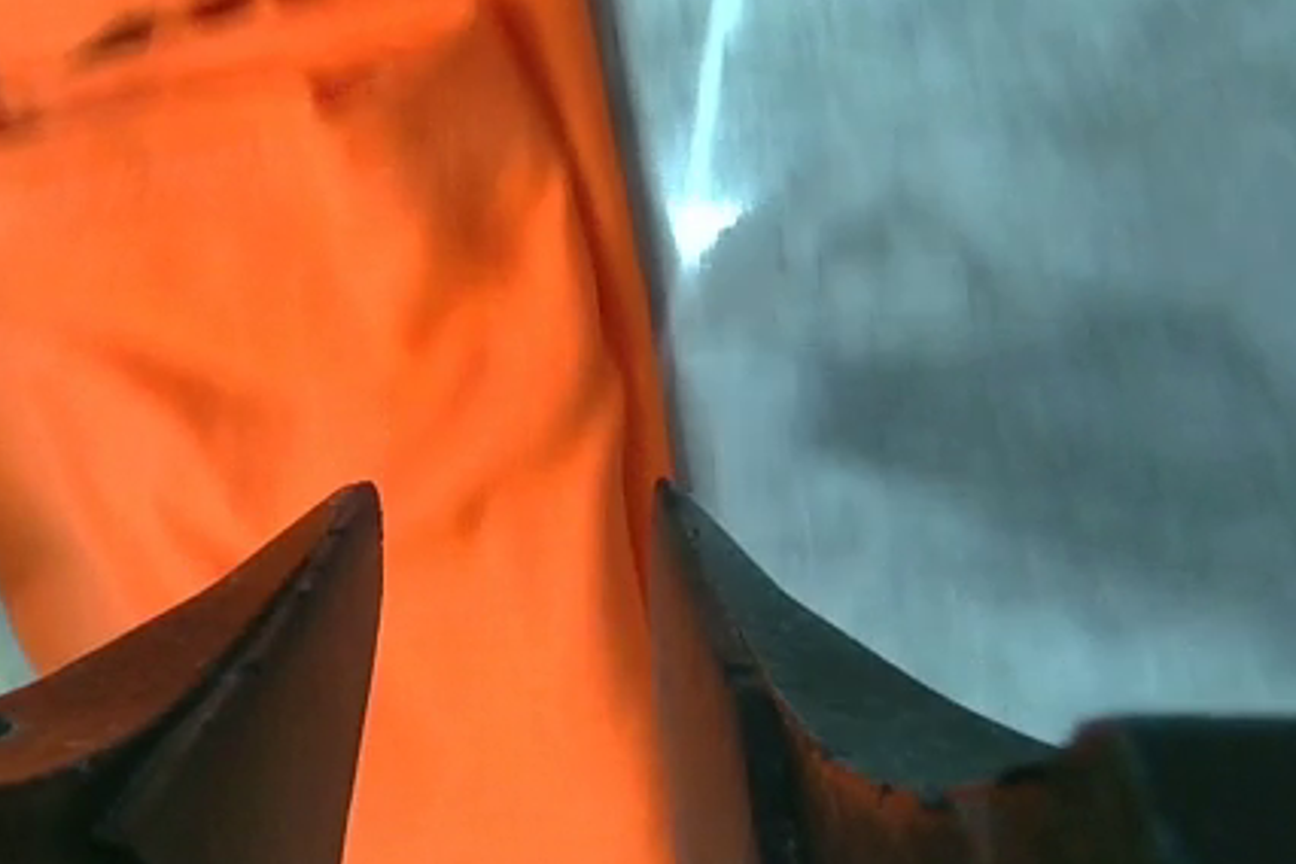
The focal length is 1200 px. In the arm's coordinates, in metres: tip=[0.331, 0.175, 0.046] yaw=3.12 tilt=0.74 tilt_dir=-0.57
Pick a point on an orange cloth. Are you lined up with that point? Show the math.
Orange cloth: pixel (187, 74)
Going straight down, the gripper lands at: (626, 429)
Gap right in the picture: about -0.071 m
Gap up in the picture: about 0.039 m
Picture right, in the arm's axes = (cos(yaw), sin(yaw)) = (cos(3.12), sin(3.12)) = (-1.000, 0.022)
Picture up, in the arm's axes = (-sin(yaw), cos(yaw)) = (-0.022, -1.000)
Move = gap right * picture right + gap up * picture up = -0.071 * (-1.000, 0.022) + 0.039 * (-0.022, -1.000) = (0.070, -0.041) m
Goal = tip + move = (0.331, 0.175) + (0.070, -0.041) = (0.401, 0.134) m
Length of the move = sqrt(0.070^2 + (-0.041)^2) = 0.081 m
Lined up (within 0.02 m)? 0.081 >= 0.02, so no
